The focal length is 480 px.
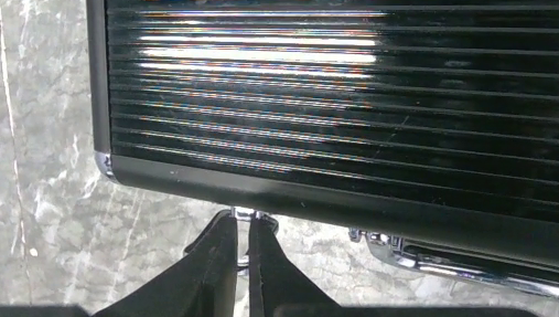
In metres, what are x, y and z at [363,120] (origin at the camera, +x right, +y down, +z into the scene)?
(0.023, -0.010, 0.132)

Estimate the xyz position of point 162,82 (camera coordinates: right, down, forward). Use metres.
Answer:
(-0.038, -0.025, 0.156)

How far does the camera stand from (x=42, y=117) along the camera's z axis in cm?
27.5

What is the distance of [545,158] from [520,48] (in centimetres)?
2.7

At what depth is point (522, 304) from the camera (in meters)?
0.190

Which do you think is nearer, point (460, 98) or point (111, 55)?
point (460, 98)

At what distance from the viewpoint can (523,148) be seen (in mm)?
118

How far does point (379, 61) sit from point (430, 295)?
119 mm

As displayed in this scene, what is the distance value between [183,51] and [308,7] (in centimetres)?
4.3

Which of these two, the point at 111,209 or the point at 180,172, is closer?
the point at 180,172

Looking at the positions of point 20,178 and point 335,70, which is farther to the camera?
point 20,178

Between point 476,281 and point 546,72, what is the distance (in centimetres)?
10.2

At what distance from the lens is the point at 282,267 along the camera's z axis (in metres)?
0.100

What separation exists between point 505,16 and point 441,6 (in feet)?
0.048

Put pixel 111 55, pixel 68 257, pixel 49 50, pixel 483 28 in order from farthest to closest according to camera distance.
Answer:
pixel 68 257 > pixel 49 50 > pixel 111 55 > pixel 483 28

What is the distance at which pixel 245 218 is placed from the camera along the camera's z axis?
22.9 centimetres

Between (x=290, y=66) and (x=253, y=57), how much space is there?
0.040 feet

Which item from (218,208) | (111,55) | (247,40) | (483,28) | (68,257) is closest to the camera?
(483,28)

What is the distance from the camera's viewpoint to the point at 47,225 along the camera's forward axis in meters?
0.293

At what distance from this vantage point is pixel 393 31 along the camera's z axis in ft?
0.409

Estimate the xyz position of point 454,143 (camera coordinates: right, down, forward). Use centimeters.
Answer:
(4.5, -0.4, 12.5)

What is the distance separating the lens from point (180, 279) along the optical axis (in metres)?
0.092

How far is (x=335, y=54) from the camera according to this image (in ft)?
0.432
